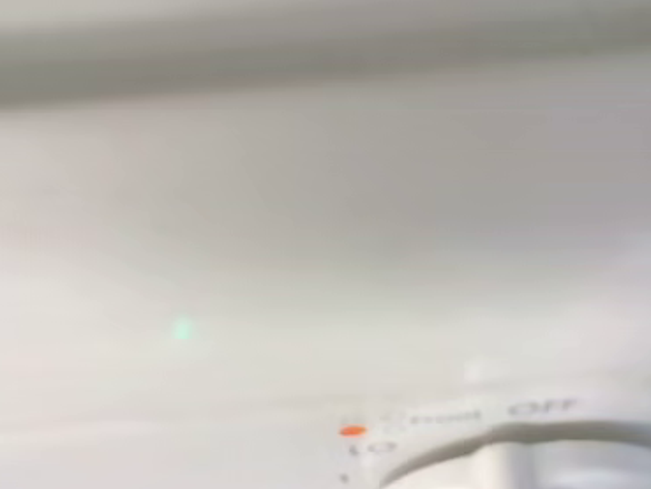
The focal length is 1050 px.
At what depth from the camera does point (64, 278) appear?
11.3cm

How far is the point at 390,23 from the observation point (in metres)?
0.124

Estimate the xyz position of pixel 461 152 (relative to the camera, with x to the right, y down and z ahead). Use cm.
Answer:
(1.4, -1.0, 11.3)

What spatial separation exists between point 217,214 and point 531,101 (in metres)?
0.035

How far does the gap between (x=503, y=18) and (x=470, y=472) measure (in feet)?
0.209

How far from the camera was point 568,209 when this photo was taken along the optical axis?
114 mm

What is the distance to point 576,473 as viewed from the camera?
0.148 m

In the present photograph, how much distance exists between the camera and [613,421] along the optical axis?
15.0 centimetres

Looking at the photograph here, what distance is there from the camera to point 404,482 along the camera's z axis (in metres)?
0.158

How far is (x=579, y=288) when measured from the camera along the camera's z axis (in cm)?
11.9

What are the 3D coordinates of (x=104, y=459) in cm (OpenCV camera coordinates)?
(-3.1, 3.0, 14.6)

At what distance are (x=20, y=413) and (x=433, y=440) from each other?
0.057 meters

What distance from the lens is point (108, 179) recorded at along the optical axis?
11.1 cm

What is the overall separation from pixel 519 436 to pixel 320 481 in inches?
1.29

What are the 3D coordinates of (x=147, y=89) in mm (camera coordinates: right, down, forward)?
(-19, -17, 116)

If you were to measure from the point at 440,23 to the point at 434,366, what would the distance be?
0.040m

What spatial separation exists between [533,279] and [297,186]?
2.9 centimetres

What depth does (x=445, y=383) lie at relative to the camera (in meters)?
0.133
